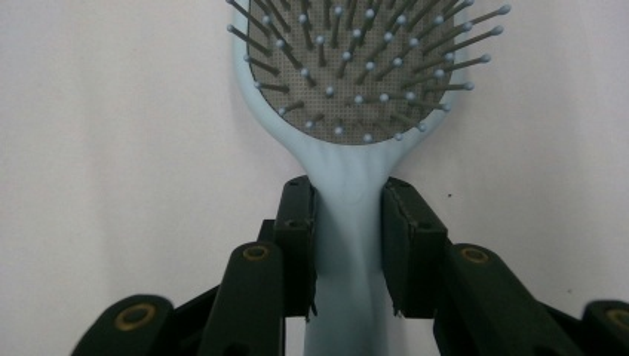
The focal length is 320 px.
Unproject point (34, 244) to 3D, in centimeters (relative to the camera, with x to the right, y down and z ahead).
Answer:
(-10.2, 2.4, 11.8)

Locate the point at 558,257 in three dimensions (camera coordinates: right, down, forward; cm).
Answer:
(8.4, 2.7, 10.9)

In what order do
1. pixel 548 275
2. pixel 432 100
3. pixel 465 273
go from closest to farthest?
pixel 465 273 → pixel 432 100 → pixel 548 275

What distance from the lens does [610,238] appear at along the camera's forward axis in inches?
4.27

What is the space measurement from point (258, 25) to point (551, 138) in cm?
10.3

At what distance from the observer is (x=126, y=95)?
4.61 inches

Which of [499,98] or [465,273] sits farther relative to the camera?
[499,98]

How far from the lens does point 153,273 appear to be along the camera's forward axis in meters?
0.115

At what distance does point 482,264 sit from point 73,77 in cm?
14.5

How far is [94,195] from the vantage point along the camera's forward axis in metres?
0.117

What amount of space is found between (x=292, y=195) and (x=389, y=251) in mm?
29

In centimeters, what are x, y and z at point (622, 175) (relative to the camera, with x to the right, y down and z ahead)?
(10.5, -0.1, 10.9)

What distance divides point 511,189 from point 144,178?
0.129 meters

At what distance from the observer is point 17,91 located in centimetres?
11.9

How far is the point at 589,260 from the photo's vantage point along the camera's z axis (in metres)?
0.108

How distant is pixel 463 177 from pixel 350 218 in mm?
51

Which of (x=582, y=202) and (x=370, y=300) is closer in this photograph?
(x=370, y=300)

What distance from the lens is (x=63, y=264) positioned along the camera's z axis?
11.7cm

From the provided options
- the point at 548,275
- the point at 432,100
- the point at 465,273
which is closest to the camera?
the point at 465,273

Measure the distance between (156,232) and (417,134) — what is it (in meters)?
0.095

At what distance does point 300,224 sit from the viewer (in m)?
0.073

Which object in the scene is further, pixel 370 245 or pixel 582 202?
pixel 582 202

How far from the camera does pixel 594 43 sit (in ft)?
0.361
